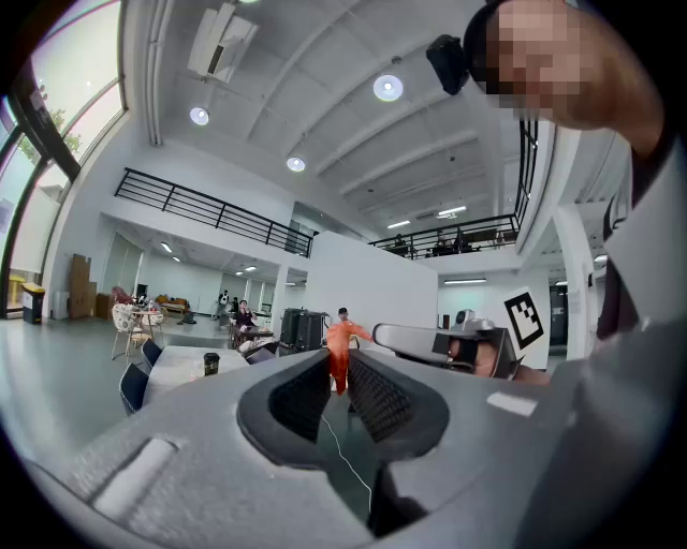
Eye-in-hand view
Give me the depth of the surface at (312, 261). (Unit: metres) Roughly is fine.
5.35 metres.

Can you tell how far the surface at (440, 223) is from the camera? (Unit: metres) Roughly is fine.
Roughly 7.37 metres from the viewpoint.

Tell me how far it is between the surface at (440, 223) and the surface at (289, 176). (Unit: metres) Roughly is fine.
Estimated: 7.36 metres.

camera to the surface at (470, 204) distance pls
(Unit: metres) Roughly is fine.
Roughly 5.95 metres from the viewpoint.

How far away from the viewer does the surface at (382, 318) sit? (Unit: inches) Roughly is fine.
About 126 inches from the camera.

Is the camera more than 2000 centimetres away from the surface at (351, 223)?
No.

